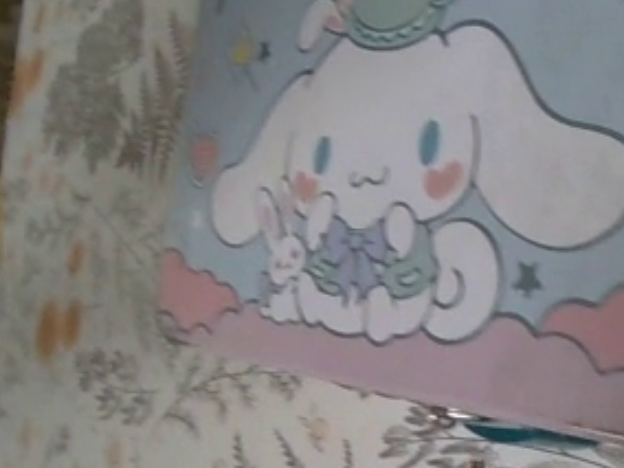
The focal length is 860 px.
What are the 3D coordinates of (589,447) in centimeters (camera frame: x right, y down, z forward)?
(6.8, 5.2, 20.0)

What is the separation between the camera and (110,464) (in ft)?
1.429

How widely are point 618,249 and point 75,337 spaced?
0.428 meters

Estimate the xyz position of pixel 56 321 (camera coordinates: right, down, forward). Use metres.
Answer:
(-0.150, 0.054, 0.535)

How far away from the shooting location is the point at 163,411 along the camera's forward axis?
1.302ft

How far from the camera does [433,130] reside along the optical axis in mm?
156

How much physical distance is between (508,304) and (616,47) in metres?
0.042

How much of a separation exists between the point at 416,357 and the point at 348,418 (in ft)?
0.460

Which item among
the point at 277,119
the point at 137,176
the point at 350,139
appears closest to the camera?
the point at 350,139

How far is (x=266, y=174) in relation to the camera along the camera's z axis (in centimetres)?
20.4

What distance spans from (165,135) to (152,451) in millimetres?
154

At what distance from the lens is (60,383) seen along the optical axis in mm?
512

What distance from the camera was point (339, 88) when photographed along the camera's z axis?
184 mm

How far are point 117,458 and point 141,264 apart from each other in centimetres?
9.6

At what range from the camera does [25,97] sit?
665 mm

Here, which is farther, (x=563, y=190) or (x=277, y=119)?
(x=277, y=119)

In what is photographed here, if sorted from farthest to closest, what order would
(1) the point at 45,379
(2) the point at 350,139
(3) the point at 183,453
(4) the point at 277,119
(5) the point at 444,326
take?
(1) the point at 45,379 > (3) the point at 183,453 > (4) the point at 277,119 > (2) the point at 350,139 > (5) the point at 444,326

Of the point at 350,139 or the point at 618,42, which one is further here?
the point at 350,139

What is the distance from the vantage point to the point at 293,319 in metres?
0.183

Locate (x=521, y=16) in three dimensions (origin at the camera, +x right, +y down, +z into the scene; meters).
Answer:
(0.034, -0.035, 0.142)

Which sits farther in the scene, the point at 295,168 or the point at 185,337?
the point at 185,337

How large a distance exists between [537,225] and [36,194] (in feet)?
1.708

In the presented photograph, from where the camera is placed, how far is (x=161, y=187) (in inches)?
17.33
